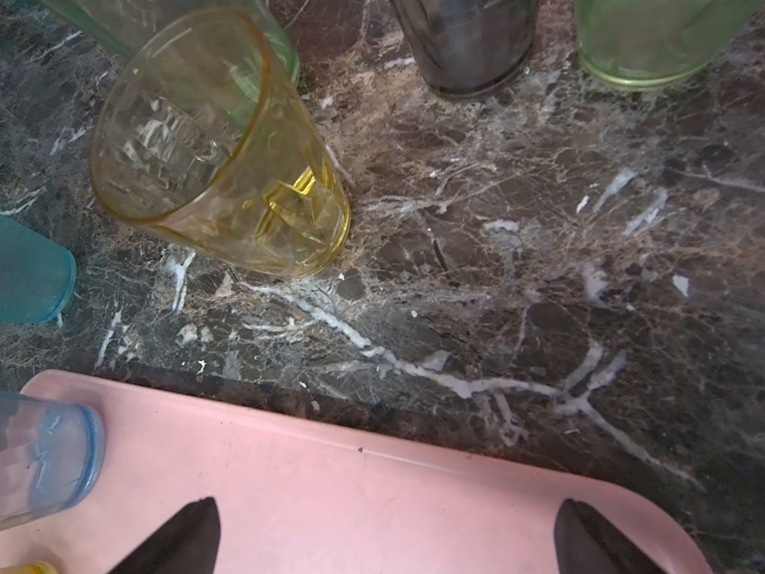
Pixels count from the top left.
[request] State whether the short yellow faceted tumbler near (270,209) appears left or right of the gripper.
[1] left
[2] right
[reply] 1
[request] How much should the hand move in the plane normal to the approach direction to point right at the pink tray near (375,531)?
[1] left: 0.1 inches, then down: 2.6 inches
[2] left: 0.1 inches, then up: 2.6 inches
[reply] 1
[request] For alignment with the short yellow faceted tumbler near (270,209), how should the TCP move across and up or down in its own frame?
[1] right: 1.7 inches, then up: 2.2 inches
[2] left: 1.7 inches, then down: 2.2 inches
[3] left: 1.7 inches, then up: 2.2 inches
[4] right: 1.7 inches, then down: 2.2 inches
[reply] 3
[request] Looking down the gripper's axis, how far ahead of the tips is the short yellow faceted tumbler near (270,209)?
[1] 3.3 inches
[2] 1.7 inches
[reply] 1
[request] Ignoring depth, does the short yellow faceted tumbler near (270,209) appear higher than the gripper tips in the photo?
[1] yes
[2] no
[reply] 1
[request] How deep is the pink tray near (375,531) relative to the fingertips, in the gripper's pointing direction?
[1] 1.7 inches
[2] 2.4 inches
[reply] 1
